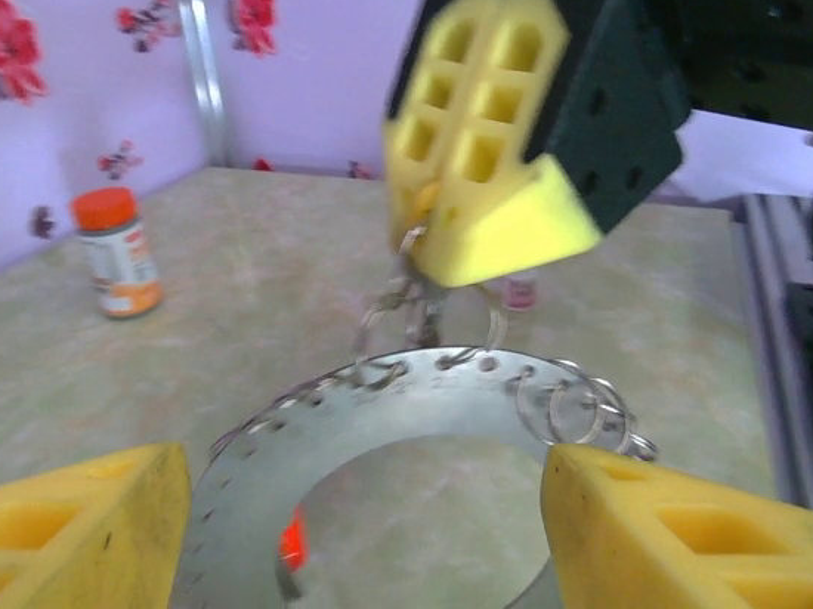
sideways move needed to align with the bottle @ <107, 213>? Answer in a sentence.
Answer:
With respect to the gripper tips, the lateral displacement of the bottle @ <107, 213> is 0.215 meters to the left.
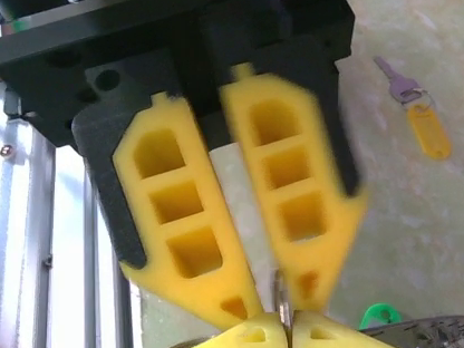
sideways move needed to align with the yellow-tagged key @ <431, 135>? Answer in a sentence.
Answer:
With respect to the gripper tips, the lateral displacement of the yellow-tagged key @ <431, 135> is 0.109 meters to the right.
